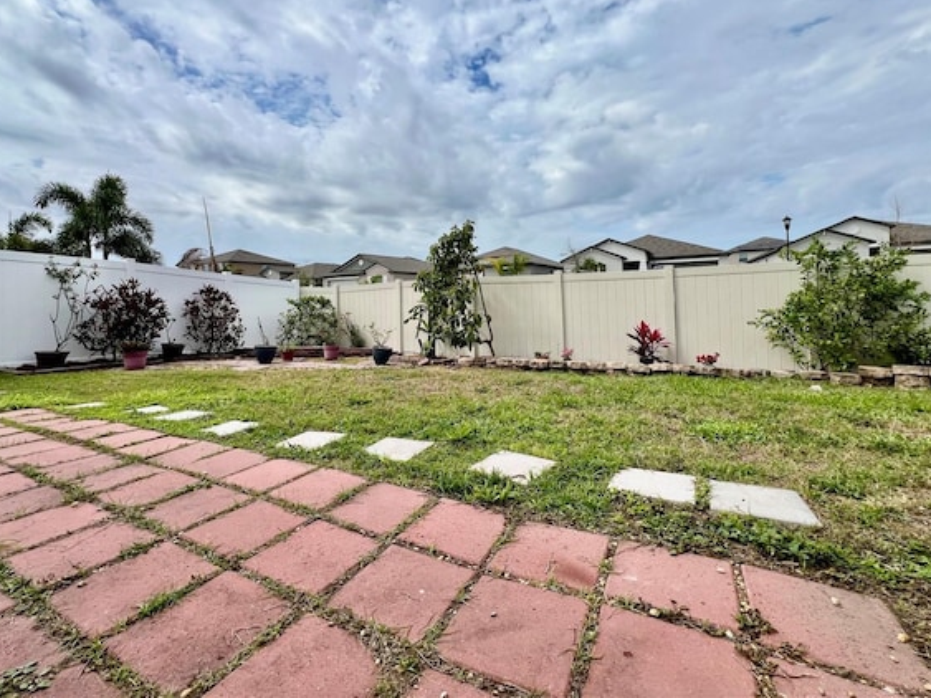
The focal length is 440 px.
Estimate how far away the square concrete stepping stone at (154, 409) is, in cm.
397.9
